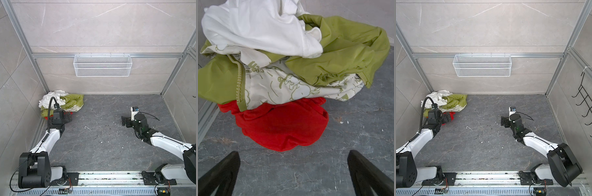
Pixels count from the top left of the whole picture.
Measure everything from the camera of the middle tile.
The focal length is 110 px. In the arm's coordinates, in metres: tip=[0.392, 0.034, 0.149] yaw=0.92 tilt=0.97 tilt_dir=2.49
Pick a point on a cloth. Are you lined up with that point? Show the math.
Cloth: at (283, 126)
Spot straight below the gripper: (292, 160)
Offset right in the image ≈ -0.016 m
Offset up in the image ≈ 0.043 m
Image right, in the arm's axes = (cos(yaw), sin(yaw)) = (cos(0.92), sin(0.92)) = (0.606, 0.796)
Image up, in the arm's axes = (-sin(yaw), cos(yaw)) = (-0.796, 0.606)
Move = offset right × image right + offset up × image up = -0.016 × (0.606, 0.796) + 0.043 × (-0.796, 0.606) = (-0.044, 0.013) m
Goal = tip + move = (0.392, 0.034) + (-0.044, 0.013) = (0.348, 0.047) m
Distance to move = √((-0.044)² + 0.013²) = 0.046 m
Lined up (within 0.02 m)? 0.046 ≥ 0.02, so no
